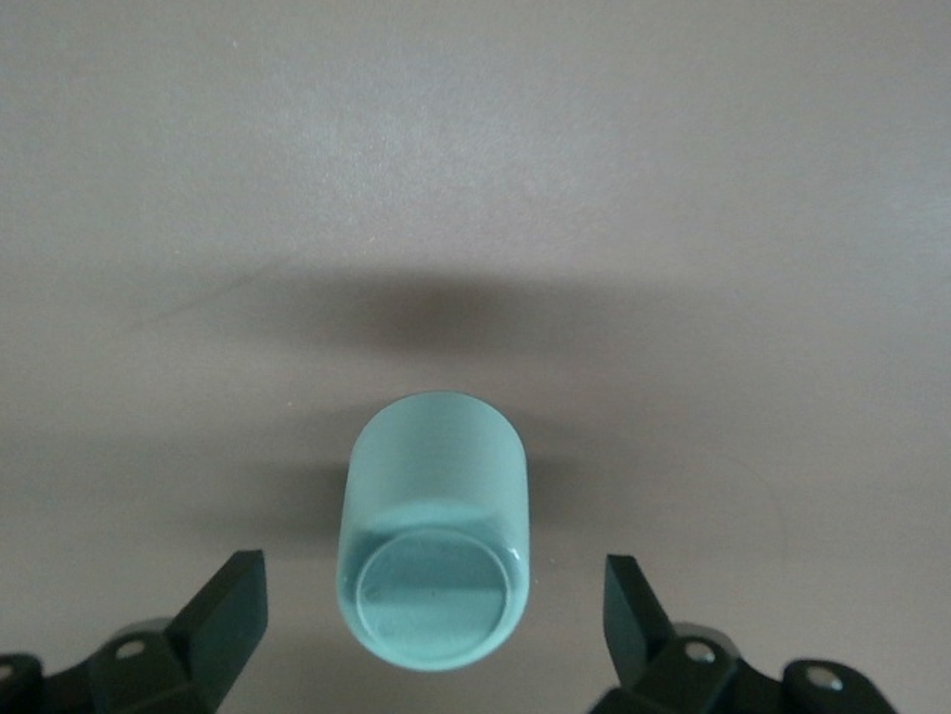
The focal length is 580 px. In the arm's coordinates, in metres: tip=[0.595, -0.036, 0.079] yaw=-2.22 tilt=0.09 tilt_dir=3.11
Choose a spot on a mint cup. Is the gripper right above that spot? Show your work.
Mint cup: at (434, 552)
Going straight down, the gripper lands at: (441, 568)
Offset right in the image: about -0.002 m
Offset up in the image: about 0.007 m
Image right, in the arm's axes = (cos(yaw), sin(yaw)) = (cos(-2.22), sin(-2.22)) = (-0.605, -0.797)
Image up, in the arm's axes = (-sin(yaw), cos(yaw)) = (0.797, -0.605)
Move = offset right * image right + offset up * image up = -0.002 * (-0.605, -0.797) + 0.007 * (0.797, -0.605) = (0.007, -0.003) m
New position = tip + move = (0.595, -0.036) + (0.007, -0.003) = (0.602, -0.039) m
Distance to move = sqrt(0.007^2 + (-0.003)^2) = 0.008 m
Lined up (within 0.02 m)? 0.008 < 0.02, so yes
